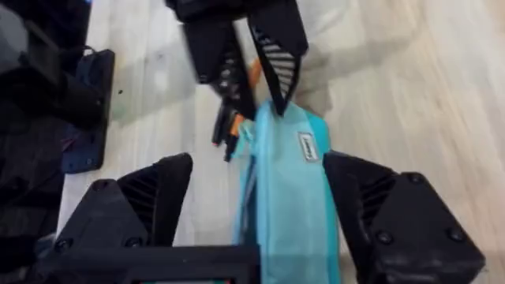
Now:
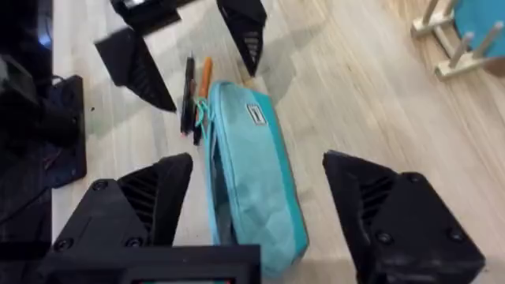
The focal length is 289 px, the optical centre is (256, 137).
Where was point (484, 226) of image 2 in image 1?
out of view
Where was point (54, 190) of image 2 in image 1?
[67, 176]
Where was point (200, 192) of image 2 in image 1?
[223, 220]
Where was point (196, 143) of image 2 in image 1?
[228, 159]
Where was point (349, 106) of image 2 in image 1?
[430, 155]
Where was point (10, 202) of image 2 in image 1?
[43, 150]
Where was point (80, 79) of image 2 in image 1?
[113, 55]
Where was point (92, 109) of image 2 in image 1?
[120, 92]
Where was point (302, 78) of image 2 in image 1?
[372, 104]
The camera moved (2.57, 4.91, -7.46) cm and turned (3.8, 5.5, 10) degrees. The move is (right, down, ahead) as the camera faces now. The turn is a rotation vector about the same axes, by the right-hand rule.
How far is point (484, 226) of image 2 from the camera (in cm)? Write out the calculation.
Same point in image 1: out of view, so can't triangulate
Depth ~ 29.2 cm
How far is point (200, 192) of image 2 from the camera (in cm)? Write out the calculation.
Same point in image 1: (223, 220)
Lens distortion: small
Without the rotation = (223, 220) rotated by (-3.8, -5.5, -10) degrees = (211, 250)
Parallax in y = 250 - 192 = 58 px
Pixels from centre = 250 - 137 = 113 px
Depth = (focal length * move down - pixels from centre * move ahead) / parallax = (289 * 4.91 - 113 * (-7.46)) / 58 = (1418.99 - (-842.98)) / 58 = 2261.97 / 58 = 39.0 cm
